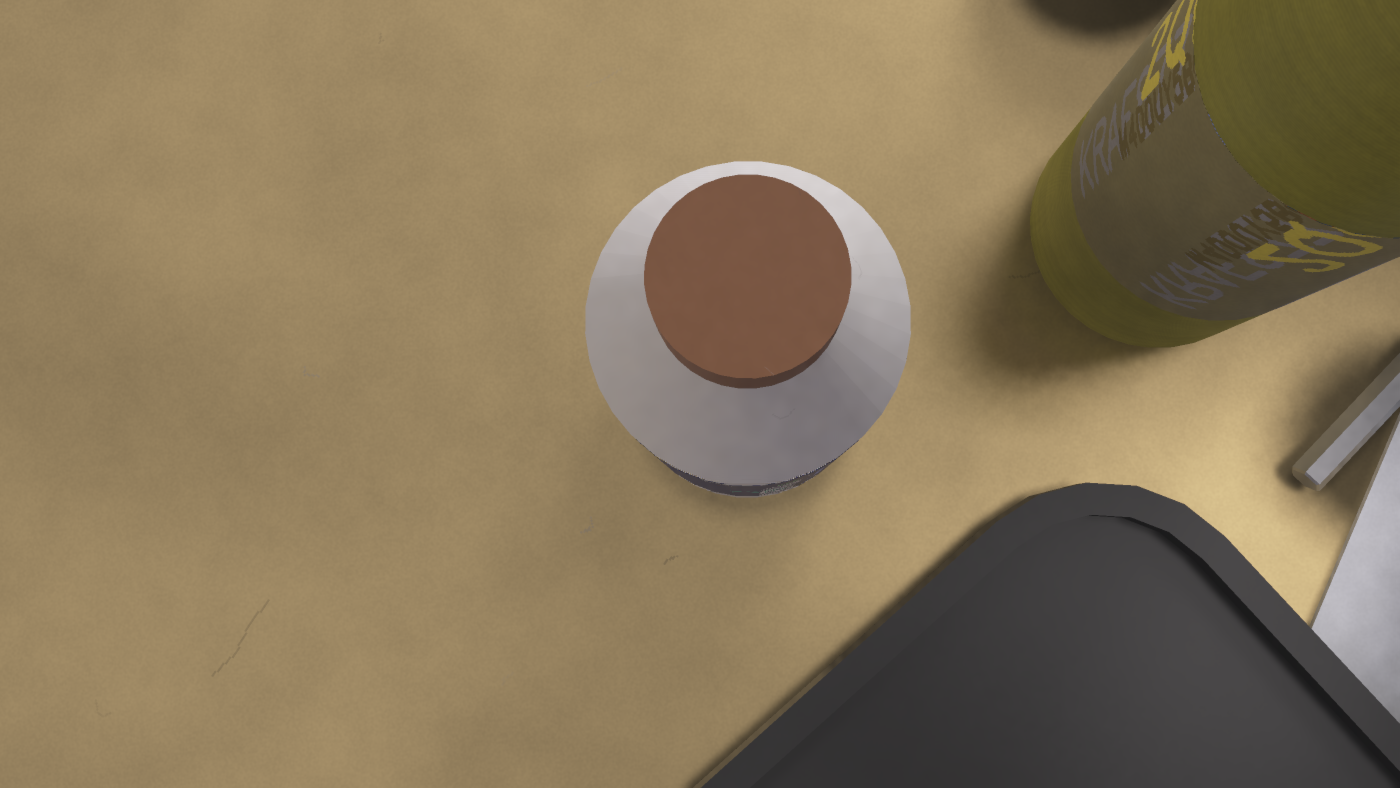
**Question:** how far is it pixel (615,247) to the bottle @ (748,325)
**Answer:** About 4.6 centimeters.

**Question:** For this image, determine the depth of the bottle @ (748,325).
**Answer:** It's about 18.4 centimeters away.

**Question:** How far from the camera would you say pixel (810,762) is?
**Answer:** Roughly 29.6 centimeters from the viewpoint.

**Question:** Tell me which of pixel (33,539) and pixel (615,247) is more distant from the lens.
**Answer:** I think pixel (33,539).

**Question:** Pixel (261,325) to pixel (1055,154), how far?
**Answer:** Just about 19.7 centimeters.

**Question:** What's the depth to pixel (401,751)?
**Answer:** It's roughly 30.4 centimeters from the lens.

**Question:** How far apart are pixel (810,762) and pixel (63,47) in real space, point to point?
**Answer:** Around 25.7 centimeters.

